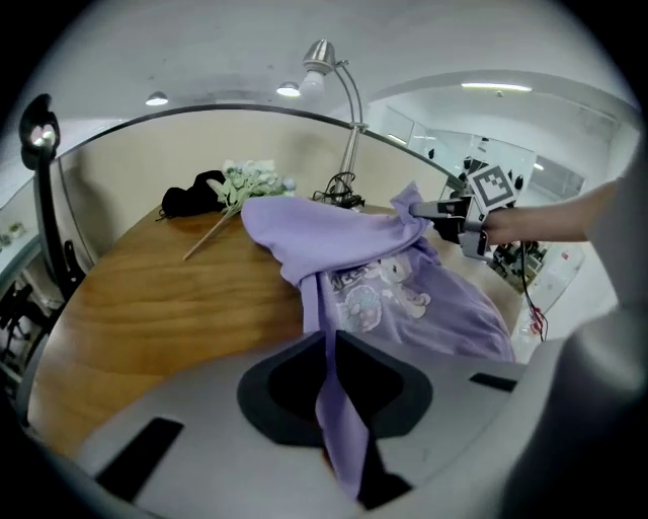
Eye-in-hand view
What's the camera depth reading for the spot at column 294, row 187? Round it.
The spot at column 294, row 187 sits about 35 cm away.
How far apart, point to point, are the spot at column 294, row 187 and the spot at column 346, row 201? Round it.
They're about 14 cm apart.
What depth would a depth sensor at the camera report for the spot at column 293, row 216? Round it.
It's about 21 cm away.
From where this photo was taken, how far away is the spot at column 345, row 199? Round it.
Approximately 38 cm.
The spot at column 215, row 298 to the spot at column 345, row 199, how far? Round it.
roughly 35 cm
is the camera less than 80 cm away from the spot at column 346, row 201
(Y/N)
Y
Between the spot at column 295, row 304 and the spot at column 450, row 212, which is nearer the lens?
The spot at column 295, row 304 is closest.
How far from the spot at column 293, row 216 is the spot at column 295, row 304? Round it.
Looks like 12 cm.
